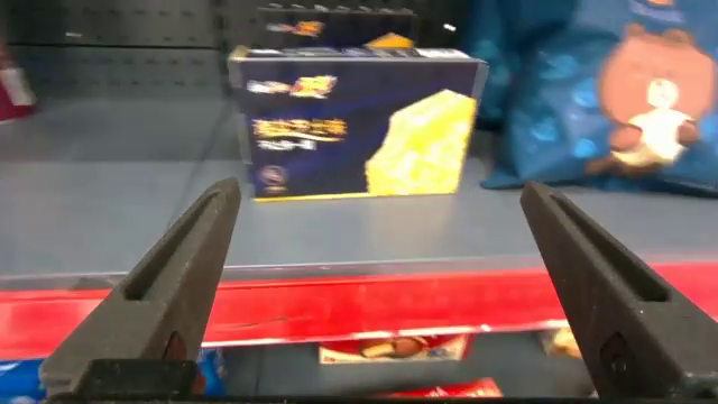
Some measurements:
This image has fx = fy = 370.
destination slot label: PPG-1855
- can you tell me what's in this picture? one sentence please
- a gripper's two dark fingers are in front of a grey store shelf with a red front edge, holding packaged goods such as a dark blue box and a blue bag with a cartoon bear.
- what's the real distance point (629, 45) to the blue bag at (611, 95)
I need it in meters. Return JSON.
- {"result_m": 0.035}
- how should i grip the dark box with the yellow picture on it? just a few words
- gently by its sides, without crushing it
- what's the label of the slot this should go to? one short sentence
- it should go to the slot labelled PPG-1855.
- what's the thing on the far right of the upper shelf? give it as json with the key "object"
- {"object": "blue bag with a brown cartoon bear on it"}
